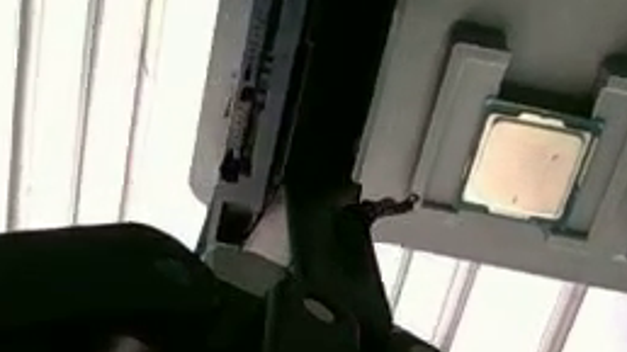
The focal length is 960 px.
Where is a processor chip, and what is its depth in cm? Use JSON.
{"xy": [528, 161], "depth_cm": 29.5}
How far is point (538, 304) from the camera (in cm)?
34.0
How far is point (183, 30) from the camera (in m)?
0.30
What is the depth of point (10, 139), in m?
0.33
